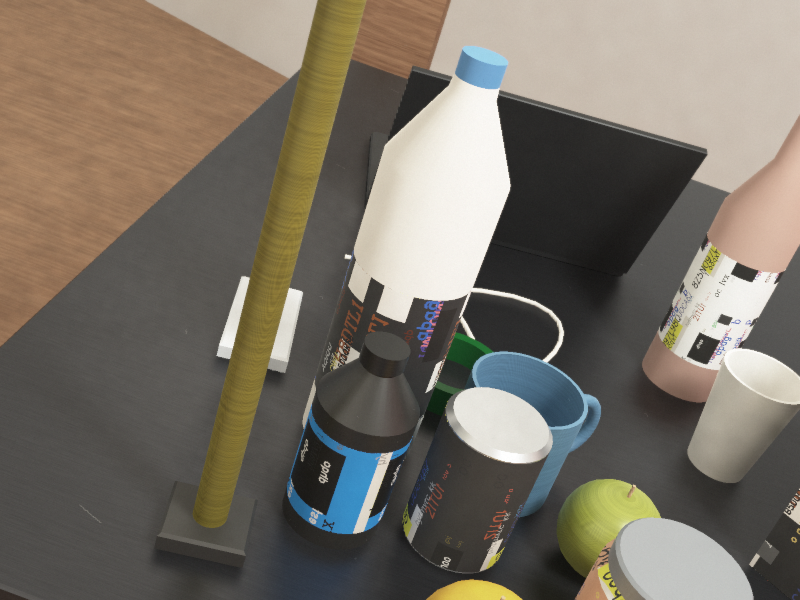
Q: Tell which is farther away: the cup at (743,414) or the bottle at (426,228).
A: the cup
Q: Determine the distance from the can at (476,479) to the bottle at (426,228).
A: 163 mm
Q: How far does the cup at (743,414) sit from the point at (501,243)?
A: 380 mm
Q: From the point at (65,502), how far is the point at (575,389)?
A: 372 mm
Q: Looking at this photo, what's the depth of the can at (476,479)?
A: 635 mm
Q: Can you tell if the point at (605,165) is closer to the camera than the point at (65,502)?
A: no
